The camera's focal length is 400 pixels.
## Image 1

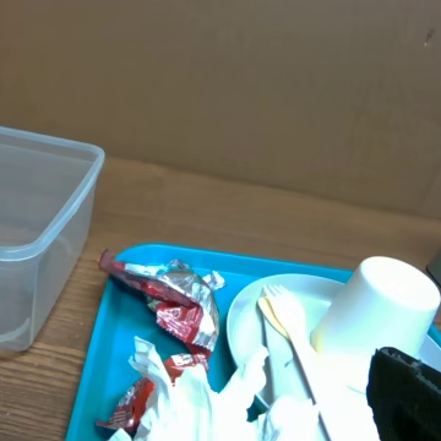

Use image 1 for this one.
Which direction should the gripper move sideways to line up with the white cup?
right

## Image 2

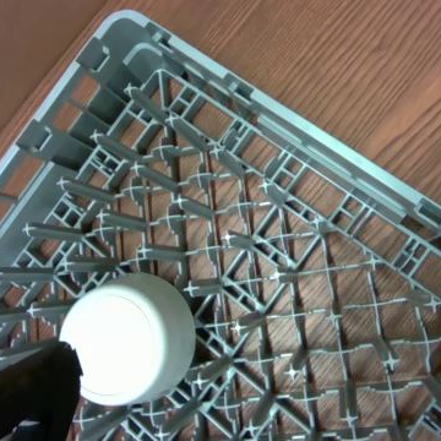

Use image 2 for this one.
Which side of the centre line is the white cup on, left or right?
left

